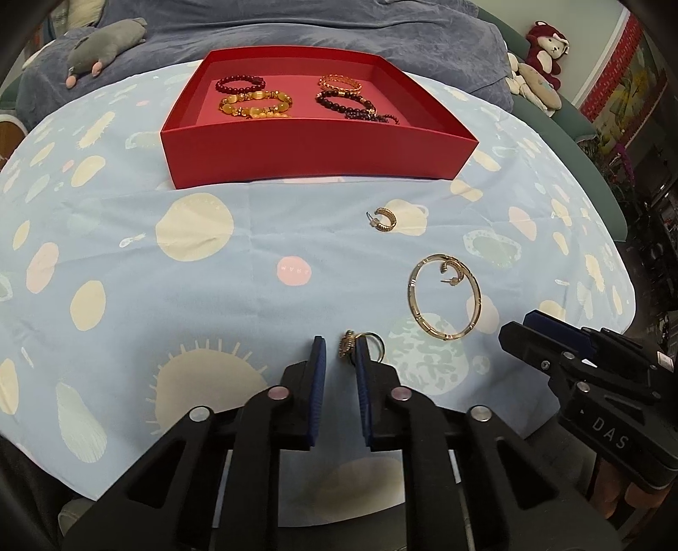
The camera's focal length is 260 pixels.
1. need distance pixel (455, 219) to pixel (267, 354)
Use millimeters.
173
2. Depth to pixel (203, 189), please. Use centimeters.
15.4
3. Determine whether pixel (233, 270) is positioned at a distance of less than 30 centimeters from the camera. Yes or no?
Yes.
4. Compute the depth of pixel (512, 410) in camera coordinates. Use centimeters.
12.7
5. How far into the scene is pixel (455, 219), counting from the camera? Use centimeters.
19.5
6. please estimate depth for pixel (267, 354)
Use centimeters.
12.0
